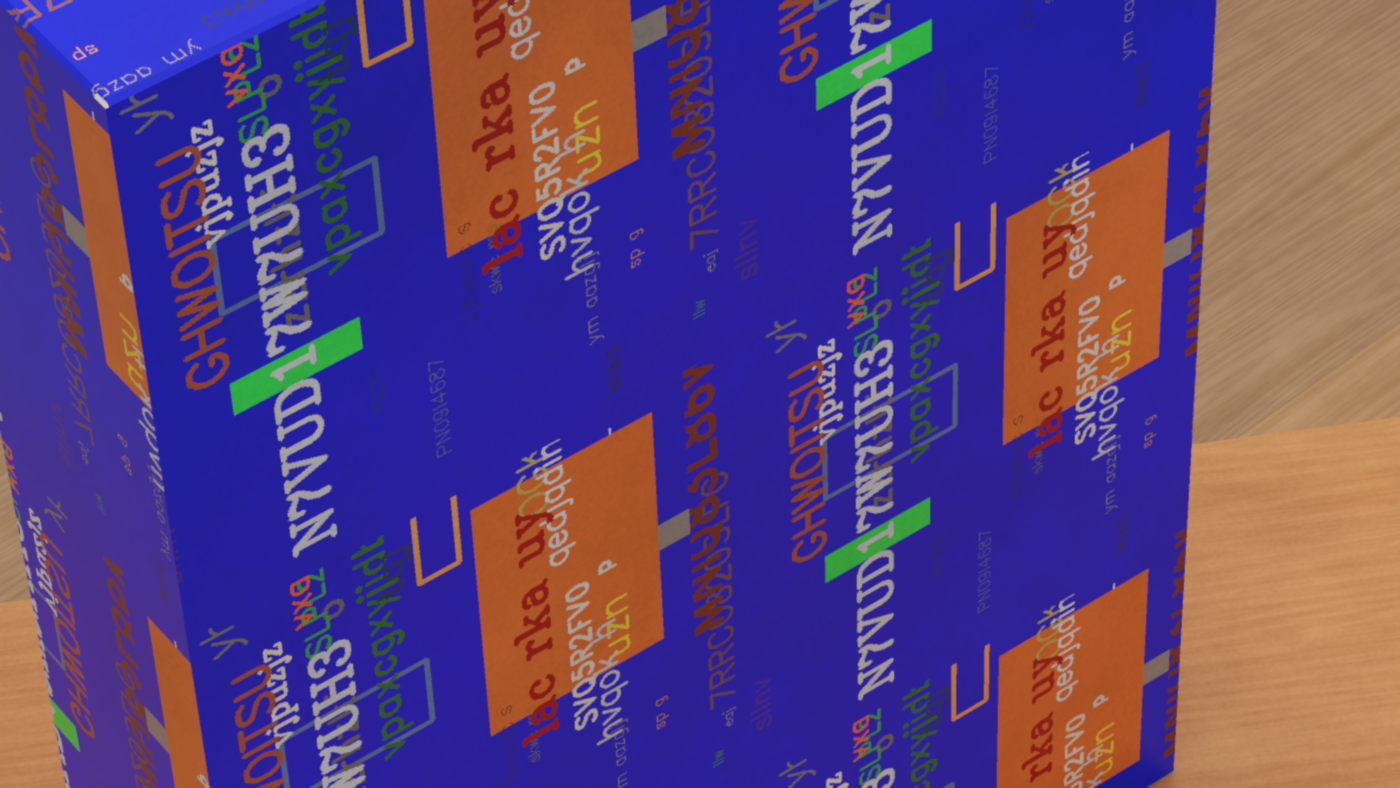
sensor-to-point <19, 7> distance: 64.5 centimeters
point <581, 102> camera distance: 68.8 centimeters
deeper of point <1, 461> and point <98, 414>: point <1, 461>
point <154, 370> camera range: 66.6 centimeters
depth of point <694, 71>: 70.0 centimeters
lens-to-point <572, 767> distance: 77.9 centimeters
